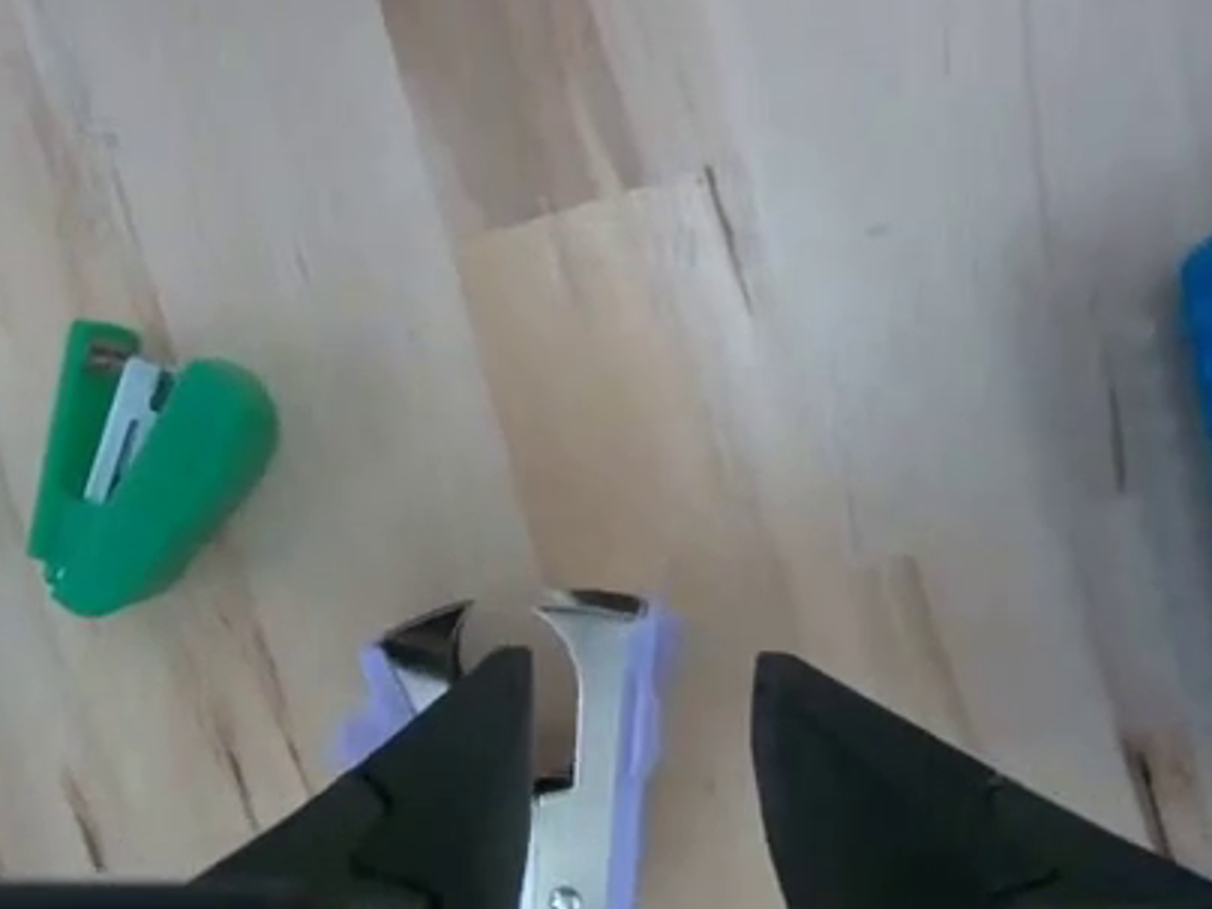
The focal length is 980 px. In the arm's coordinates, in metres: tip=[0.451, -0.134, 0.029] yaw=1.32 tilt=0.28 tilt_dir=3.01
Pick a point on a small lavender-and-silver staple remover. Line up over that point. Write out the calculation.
Small lavender-and-silver staple remover: pixel (568, 766)
Going straight down, the gripper lands at: (636, 640)
Error right in the image ≈ -0.009 m
Error up in the image ≈ -0.020 m
Image right, in the arm's axes = (cos(yaw), sin(yaw)) = (cos(1.32), sin(1.32)) = (0.248, 0.969)
Image up, in the arm's axes = (-sin(yaw), cos(yaw)) = (-0.969, 0.248)
Move = error right · image right + error up · image up = -0.009 · (0.248, 0.969) + (-0.020) · (-0.969, 0.248) = (0.017, -0.014) m
New position = tip + move = (0.451, -0.134) + (0.017, -0.014) = (0.468, -0.148) m
Length of the move = √(0.017² + (-0.014)²) = 0.022 m
Already lined up (within 0.02 m)? 0.022 ≥ 0.02, so no
